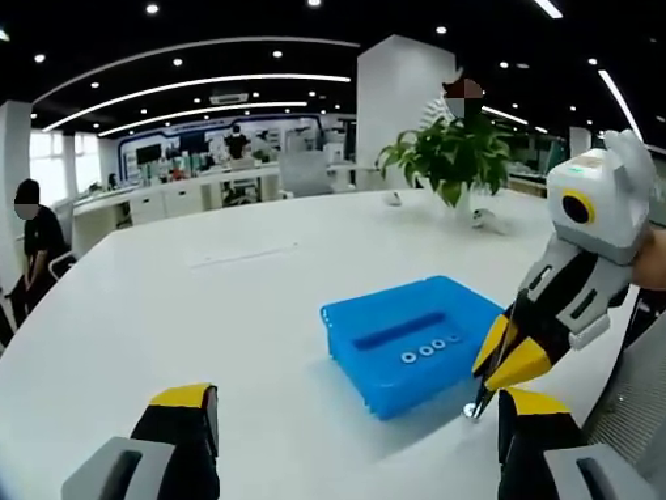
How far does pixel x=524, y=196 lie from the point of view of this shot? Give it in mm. roughly 1274 mm
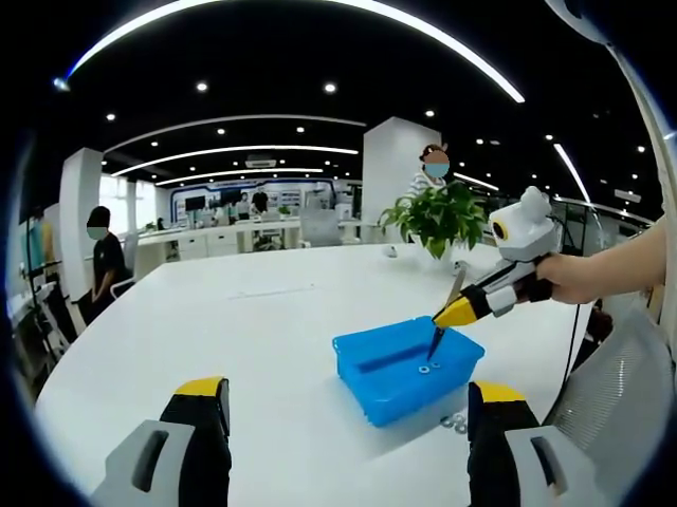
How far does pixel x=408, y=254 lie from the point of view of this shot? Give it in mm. roughly 1052 mm
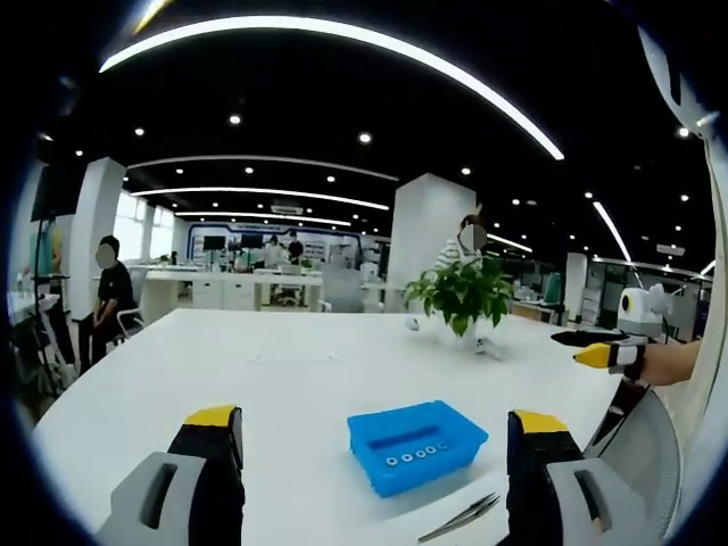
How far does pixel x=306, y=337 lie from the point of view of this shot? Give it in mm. roughly 786 mm
